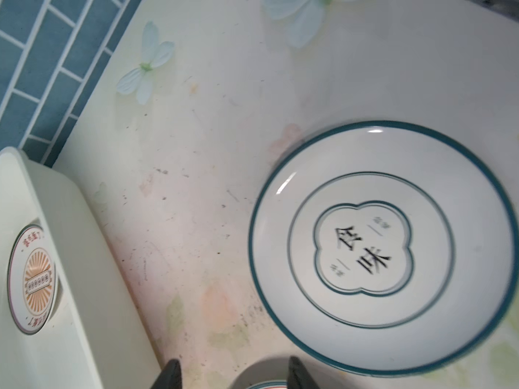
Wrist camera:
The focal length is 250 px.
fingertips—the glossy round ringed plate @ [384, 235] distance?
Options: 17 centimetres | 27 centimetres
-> 17 centimetres
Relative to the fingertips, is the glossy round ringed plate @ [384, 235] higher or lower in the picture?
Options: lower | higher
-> higher
